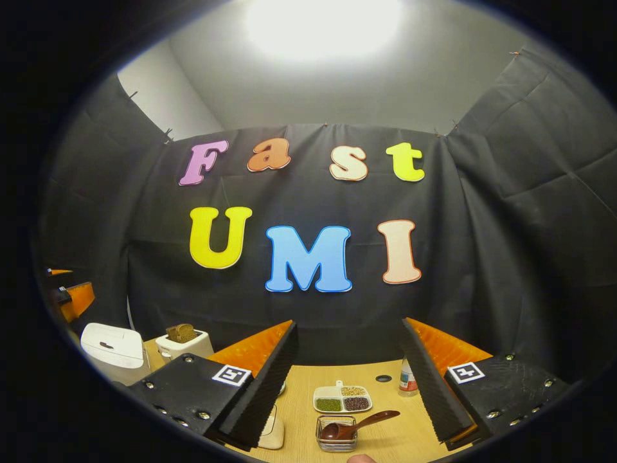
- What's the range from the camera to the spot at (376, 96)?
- 76.8 in from the camera.
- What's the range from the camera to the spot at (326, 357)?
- 29.7 in from the camera.
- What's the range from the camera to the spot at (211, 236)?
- 37.8 in from the camera.
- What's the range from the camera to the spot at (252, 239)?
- 37.5 in from the camera.
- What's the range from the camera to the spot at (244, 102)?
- 92.8 in from the camera.
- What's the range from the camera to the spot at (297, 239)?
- 36.7 in from the camera.
